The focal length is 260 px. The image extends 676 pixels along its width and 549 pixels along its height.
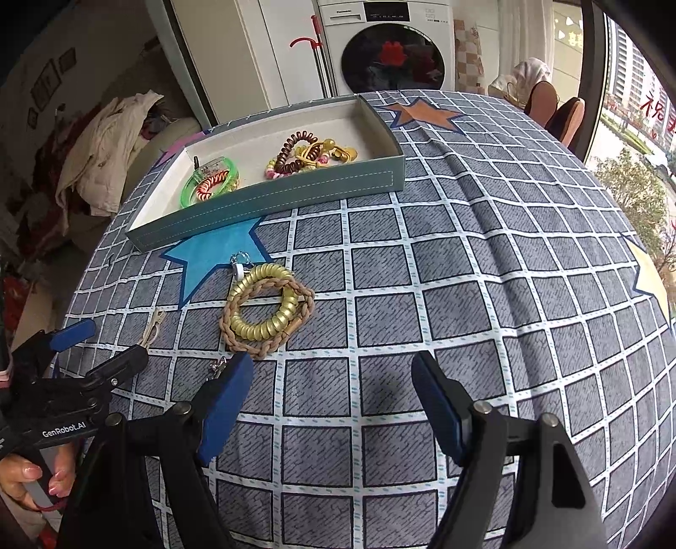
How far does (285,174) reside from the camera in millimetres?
242

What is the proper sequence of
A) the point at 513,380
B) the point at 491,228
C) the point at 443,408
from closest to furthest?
the point at 443,408 → the point at 513,380 → the point at 491,228

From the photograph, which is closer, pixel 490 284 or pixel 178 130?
pixel 490 284

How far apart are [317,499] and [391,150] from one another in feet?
0.897

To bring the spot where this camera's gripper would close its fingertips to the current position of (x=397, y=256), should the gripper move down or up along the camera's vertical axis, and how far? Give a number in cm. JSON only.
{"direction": "up", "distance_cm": 5.9}

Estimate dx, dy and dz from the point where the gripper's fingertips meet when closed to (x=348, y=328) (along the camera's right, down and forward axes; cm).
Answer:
(1.0, -1.3, 2.4)

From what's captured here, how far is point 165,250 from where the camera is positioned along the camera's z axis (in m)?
0.233

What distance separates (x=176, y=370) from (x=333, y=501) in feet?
0.442

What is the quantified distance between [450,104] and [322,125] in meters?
0.237

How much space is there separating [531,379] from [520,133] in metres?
0.368

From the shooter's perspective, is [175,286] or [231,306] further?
[175,286]

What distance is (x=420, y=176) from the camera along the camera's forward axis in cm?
22.0

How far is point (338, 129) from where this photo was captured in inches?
11.95

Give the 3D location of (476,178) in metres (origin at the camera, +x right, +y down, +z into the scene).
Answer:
(0.138, -0.104, 0.201)

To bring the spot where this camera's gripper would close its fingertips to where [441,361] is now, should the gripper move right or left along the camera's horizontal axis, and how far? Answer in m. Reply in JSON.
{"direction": "right", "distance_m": 0.061}

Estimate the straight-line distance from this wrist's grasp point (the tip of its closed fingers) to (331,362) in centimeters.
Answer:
1.5

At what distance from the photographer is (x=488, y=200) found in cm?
18.5

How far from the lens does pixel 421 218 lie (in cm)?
18.9

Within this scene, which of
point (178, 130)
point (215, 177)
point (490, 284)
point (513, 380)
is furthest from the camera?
point (178, 130)

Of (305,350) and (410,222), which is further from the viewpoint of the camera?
(410,222)

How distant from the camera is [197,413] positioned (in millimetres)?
69

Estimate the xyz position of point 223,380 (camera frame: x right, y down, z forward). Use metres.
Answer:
(-0.041, 0.035, 0.089)

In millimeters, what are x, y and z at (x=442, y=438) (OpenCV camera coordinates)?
(38, 51, 71)

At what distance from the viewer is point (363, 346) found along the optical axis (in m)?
0.146

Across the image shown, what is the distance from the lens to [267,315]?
0.169 m

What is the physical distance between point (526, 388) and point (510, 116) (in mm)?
459

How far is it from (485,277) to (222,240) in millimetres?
216
